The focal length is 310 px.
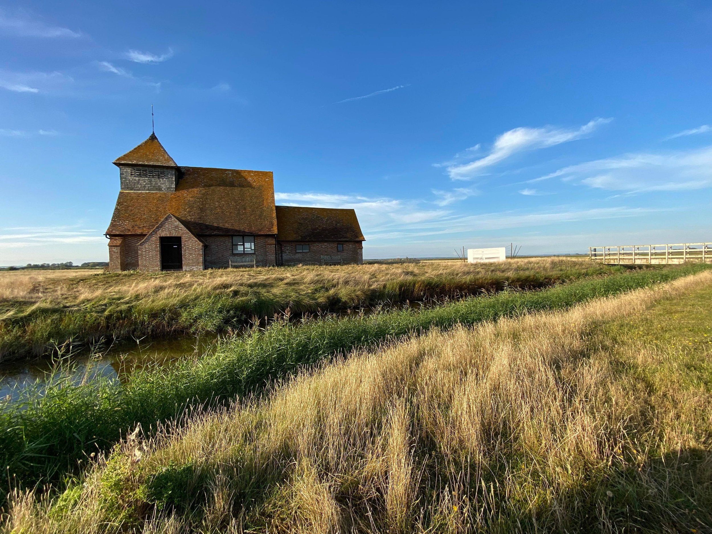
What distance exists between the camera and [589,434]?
100 inches

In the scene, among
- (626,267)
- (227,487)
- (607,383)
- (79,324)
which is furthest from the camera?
(626,267)

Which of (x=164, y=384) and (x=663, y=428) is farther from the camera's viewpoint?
(x=164, y=384)

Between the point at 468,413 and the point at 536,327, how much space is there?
4.64m

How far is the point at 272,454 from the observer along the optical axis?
8.51 feet

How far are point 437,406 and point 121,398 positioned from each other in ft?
12.8

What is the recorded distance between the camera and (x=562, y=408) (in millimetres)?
3211

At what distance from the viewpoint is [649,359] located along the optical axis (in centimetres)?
435

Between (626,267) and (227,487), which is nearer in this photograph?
(227,487)

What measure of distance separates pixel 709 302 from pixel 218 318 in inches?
550

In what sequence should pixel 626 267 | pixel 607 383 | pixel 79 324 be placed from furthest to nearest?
pixel 626 267
pixel 79 324
pixel 607 383

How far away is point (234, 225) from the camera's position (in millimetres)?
24781

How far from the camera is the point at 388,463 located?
2432mm

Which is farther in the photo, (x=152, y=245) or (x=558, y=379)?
(x=152, y=245)

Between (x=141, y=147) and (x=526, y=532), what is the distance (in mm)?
32697

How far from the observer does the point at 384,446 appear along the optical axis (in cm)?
270

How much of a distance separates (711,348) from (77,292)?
56.9 feet

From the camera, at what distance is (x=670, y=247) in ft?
94.9

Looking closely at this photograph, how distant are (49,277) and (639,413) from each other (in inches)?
923

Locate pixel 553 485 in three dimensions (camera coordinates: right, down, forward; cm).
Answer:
(142, 156, 222)

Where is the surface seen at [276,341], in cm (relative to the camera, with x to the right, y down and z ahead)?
(-166, 156, 649)

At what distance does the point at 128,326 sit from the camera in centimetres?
920

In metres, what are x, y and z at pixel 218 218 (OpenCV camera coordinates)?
(-11.04, -3.91, 24.88)
